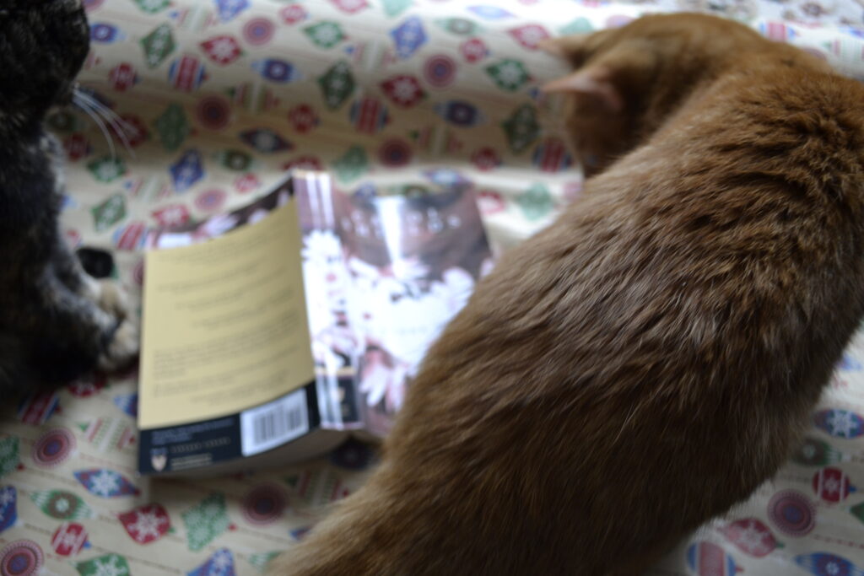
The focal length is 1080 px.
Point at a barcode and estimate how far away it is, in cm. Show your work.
Location: (274, 423)
Endpoints: (241, 442), (305, 404)
Apparent span = √((305 - 241)² + (442 - 404)²) = 74 px
Actual span ≈ 4.6 cm
Depth = focal length × actual span / apparent span = 1080 × 4.6 / 74 = 67.1 cm
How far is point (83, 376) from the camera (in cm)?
71.1
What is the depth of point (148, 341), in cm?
72.0
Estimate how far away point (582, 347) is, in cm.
54.3
